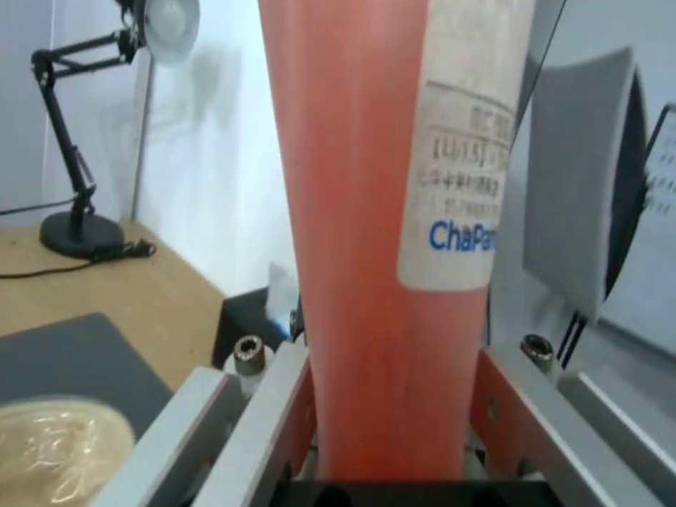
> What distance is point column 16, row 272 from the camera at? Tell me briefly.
Approximately 0.59 m.
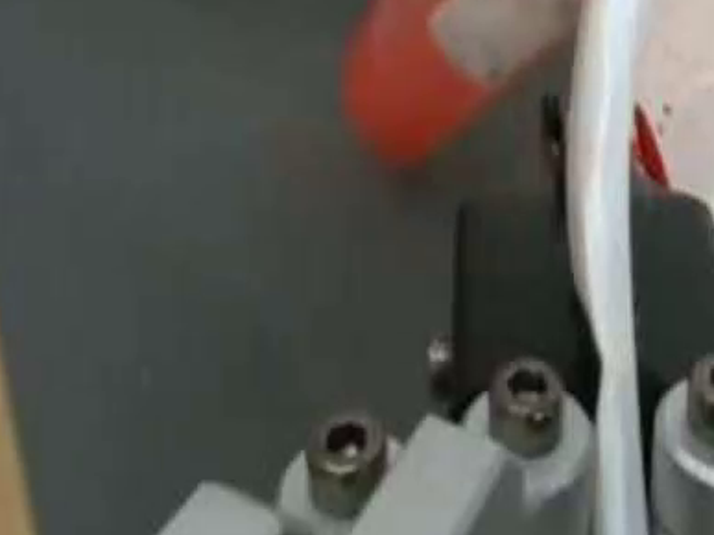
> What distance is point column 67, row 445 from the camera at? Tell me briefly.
Approximately 0.33 m.
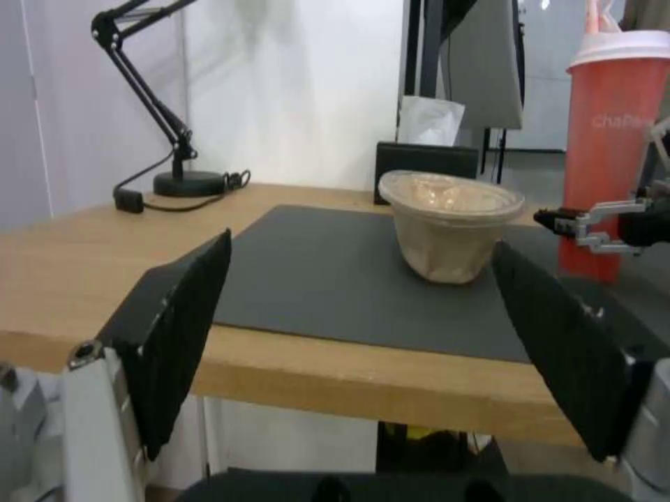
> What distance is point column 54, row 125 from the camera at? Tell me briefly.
Approximately 0.87 m.
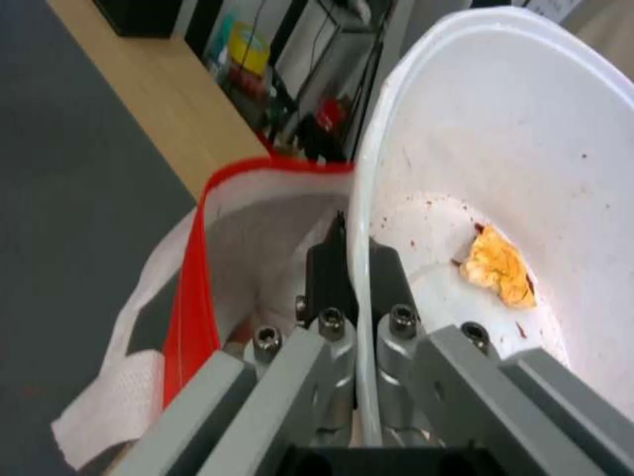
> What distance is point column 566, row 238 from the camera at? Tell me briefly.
Approximately 0.19 m.
